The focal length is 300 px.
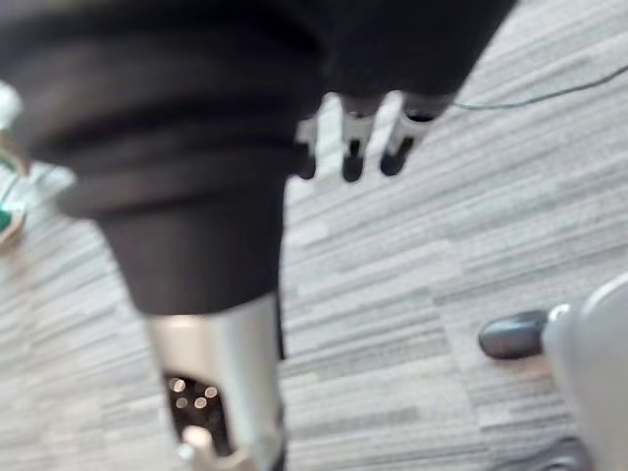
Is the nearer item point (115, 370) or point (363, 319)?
point (363, 319)

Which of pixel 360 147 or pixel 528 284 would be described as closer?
pixel 360 147

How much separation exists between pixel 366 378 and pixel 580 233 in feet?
1.458

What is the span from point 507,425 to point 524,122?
53.2cm

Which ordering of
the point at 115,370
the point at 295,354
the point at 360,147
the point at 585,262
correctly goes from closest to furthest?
the point at 360,147
the point at 585,262
the point at 295,354
the point at 115,370

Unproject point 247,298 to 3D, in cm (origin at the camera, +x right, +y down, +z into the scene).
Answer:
(-0.9, 0.8, 4.8)

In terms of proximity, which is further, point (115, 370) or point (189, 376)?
point (115, 370)

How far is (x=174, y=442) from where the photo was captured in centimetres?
72.5

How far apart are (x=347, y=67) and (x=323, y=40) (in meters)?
0.029

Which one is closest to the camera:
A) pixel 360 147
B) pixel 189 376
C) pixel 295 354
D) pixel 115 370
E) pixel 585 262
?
pixel 189 376

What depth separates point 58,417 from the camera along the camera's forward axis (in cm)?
91.6

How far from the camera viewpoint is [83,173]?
4.1 cm

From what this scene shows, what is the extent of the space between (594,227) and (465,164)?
0.227m

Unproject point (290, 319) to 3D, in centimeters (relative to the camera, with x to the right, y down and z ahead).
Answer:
(-3.4, 16.6, 67.5)

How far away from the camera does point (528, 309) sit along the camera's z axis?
493 mm

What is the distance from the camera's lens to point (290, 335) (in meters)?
0.668

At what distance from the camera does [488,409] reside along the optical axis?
0.490 m

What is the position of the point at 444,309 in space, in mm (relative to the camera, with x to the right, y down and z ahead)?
(254, 116, 546)

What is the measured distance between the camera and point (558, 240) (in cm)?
49.2

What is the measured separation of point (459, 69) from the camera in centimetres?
8.3

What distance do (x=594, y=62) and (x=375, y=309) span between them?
603 millimetres

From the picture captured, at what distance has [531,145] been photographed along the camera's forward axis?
0.538 meters

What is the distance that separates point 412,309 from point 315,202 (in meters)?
0.320
